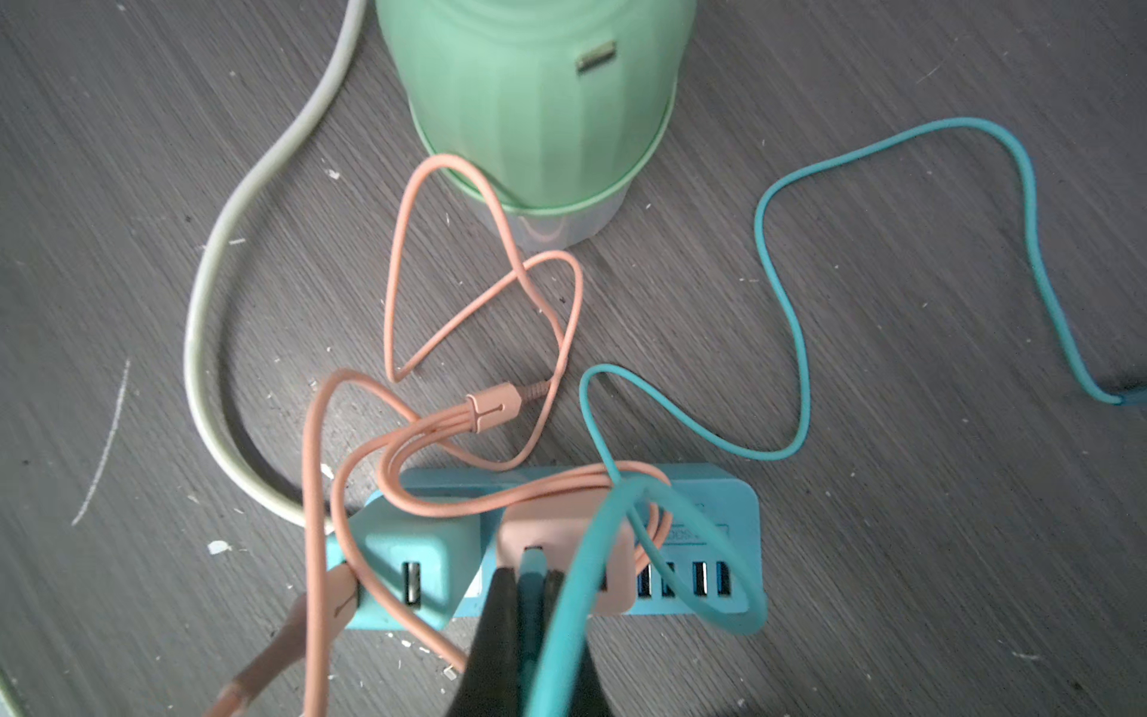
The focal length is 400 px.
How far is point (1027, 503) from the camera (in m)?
0.18
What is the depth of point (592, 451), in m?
0.19
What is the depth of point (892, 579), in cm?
18.2
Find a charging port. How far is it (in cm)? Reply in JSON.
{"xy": [412, 571], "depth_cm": 11.2}
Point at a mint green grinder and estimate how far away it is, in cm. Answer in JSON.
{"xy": [539, 85], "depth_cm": 8.8}
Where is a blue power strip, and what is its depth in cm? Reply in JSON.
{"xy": [718, 494], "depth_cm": 15.6}
